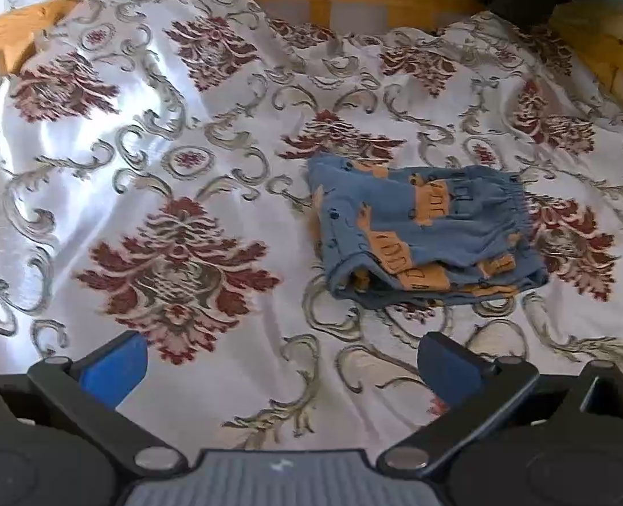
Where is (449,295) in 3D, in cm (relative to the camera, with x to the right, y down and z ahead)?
(11.6, 3.7, 34.5)

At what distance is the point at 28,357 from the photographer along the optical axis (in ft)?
0.681

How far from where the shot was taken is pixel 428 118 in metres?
0.656

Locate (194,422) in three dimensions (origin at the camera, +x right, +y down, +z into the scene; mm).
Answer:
(-68, 102, 234)

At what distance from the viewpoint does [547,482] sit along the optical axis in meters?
0.050

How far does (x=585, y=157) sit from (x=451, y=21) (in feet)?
1.806

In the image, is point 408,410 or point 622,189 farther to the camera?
point 622,189

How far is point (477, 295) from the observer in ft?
1.139

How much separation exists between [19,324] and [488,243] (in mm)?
382

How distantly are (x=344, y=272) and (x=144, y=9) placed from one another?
24.16 inches

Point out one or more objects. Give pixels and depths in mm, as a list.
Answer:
- bedspread (187, 156): 482 mm
- pants (422, 230): 379 mm

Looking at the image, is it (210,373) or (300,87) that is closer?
(210,373)

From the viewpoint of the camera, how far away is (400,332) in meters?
0.318

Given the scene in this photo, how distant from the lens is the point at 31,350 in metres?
0.214

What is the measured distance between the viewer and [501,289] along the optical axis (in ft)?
1.154

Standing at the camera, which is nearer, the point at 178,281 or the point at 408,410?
the point at 408,410

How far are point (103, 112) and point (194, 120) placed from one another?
0.487 feet

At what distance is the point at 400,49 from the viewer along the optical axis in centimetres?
73.3
